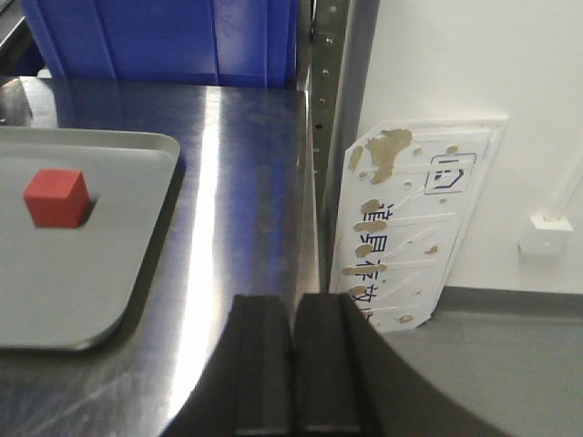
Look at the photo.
Question: Could you figure out which of pixel [488, 210] and pixel [325, 85] is farther away?
Answer: Pixel [488, 210].

Question: Tell me how far it is between pixel [488, 210] and pixel [18, 277].
Answer: About 93.9 centimetres.

Question: From where this photo was taken, how far away is pixel [194, 321]?
Answer: About 31.1 centimetres.

